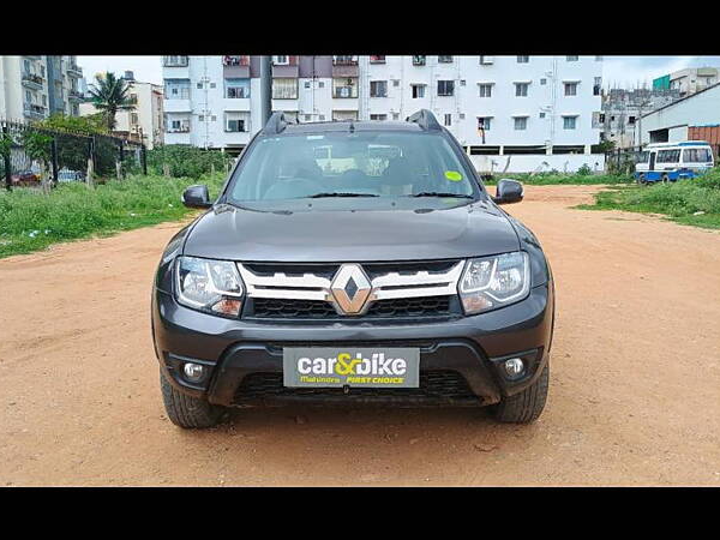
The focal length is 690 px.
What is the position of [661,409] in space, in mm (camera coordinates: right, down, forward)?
(1592, 738, 3680)

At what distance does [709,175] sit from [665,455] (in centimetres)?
2000

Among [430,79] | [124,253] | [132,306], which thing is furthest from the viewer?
[430,79]

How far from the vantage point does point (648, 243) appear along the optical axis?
1081 cm

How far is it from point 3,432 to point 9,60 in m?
62.1

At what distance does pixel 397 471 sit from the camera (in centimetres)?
298

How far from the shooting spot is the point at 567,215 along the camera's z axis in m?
17.0

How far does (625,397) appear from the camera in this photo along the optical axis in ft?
12.7

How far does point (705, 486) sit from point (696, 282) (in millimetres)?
5033

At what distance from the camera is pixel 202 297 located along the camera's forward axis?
2.91 metres

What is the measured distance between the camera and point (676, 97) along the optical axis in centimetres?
6709

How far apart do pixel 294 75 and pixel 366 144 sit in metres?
53.1

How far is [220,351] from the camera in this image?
281 centimetres

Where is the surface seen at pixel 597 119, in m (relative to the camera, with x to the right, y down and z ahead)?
(18.97, -12.06, 55.82)

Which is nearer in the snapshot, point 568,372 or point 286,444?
point 286,444

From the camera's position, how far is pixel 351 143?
435 cm

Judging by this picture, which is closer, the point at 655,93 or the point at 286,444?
the point at 286,444

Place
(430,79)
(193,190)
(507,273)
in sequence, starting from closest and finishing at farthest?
(507,273)
(193,190)
(430,79)

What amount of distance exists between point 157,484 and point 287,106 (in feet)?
180

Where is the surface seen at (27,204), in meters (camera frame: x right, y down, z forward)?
(-6.26, -1.23, 12.97)

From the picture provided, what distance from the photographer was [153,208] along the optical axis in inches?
679

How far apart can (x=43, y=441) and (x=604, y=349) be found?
354 cm

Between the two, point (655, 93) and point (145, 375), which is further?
point (655, 93)
